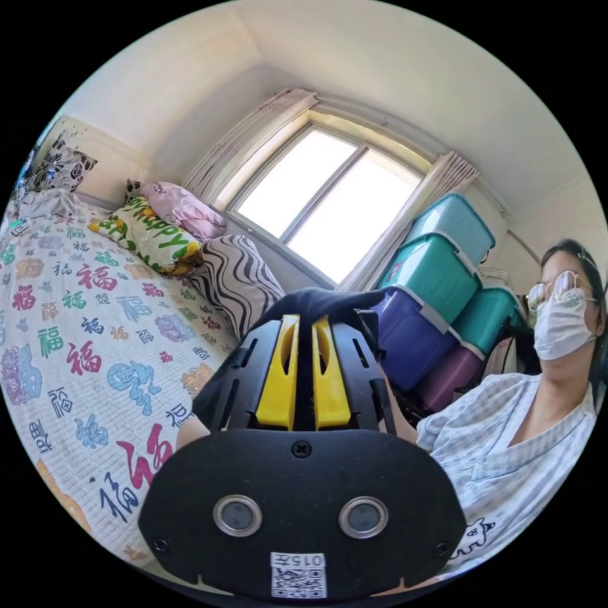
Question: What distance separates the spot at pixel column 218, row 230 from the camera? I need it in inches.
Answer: approx. 52.5 in

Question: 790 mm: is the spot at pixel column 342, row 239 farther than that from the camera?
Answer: yes

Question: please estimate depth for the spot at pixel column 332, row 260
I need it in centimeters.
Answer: approx. 150.1 cm

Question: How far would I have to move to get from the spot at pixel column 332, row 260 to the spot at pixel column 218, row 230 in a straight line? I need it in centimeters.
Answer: approx. 101.7 cm

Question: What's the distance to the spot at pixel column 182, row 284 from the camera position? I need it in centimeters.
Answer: approx. 102.1 cm

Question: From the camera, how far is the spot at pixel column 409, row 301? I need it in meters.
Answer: approx. 0.689 m

